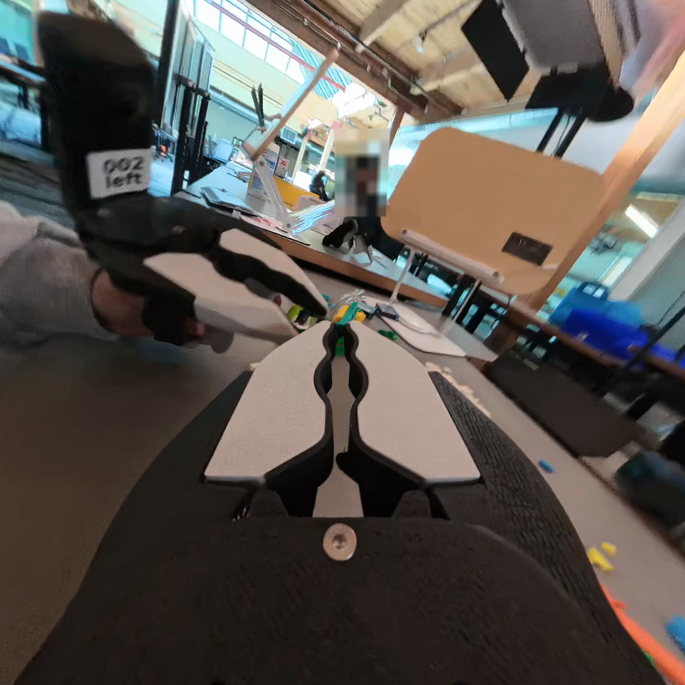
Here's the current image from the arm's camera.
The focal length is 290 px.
**I'd like the distance from the camera to the spot at pixel (428, 72). Report lengths in inches. Reply in plain English.**
In this image, the depth of the spot at pixel (428, 72) is roughly 195.8 inches.

**I'd like the distance from the camera to the spot at pixel (443, 222). Report lengths in inches. Reply in plain English.**
In this image, the depth of the spot at pixel (443, 222) is roughly 21.9 inches.

**I'd like the distance from the camera to the spot at pixel (39, 240). Report lengths in inches. Reply in plain English.**
In this image, the depth of the spot at pixel (39, 240) is roughly 7.7 inches.

**I'd like the distance from the camera to the spot at pixel (347, 8). Report lengths in inches. Reply in plain English.**
In this image, the depth of the spot at pixel (347, 8) is roughly 173.3 inches.

